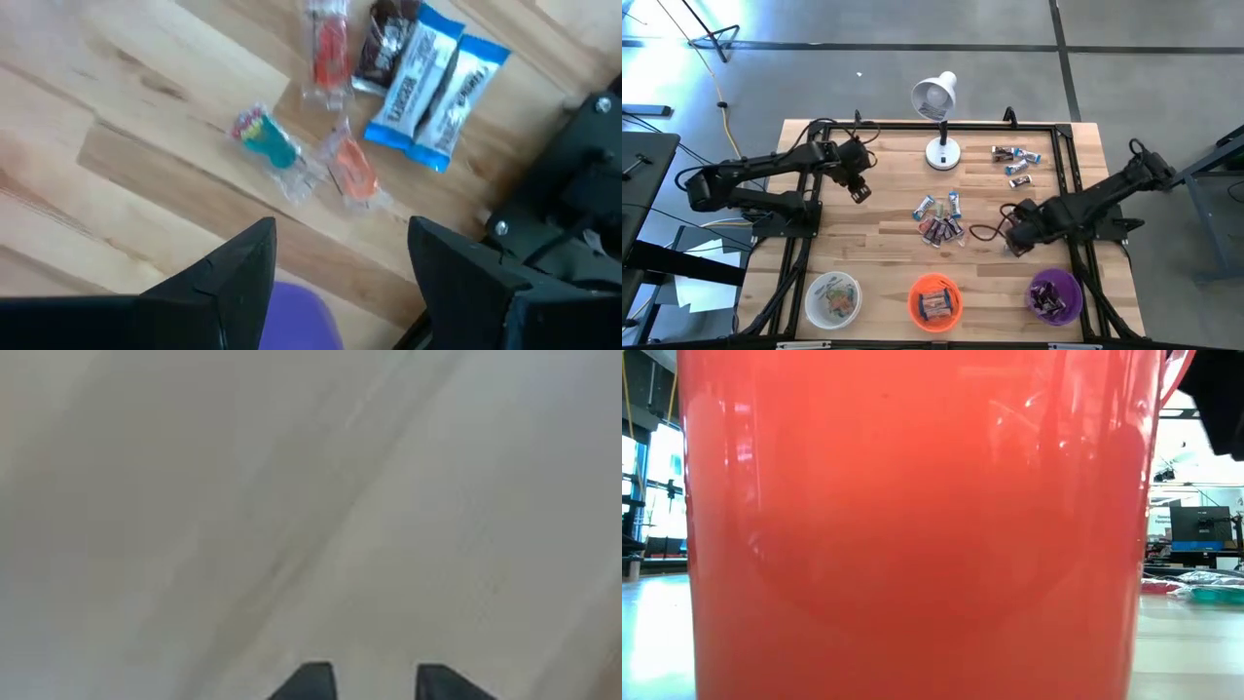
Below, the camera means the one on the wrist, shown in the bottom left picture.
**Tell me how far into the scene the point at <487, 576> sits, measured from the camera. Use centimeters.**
19.1

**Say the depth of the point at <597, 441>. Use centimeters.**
19.4

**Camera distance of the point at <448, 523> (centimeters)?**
19.0

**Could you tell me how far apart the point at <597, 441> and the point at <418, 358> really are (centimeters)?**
5.2

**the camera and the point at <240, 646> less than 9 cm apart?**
no

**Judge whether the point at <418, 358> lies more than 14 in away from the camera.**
no

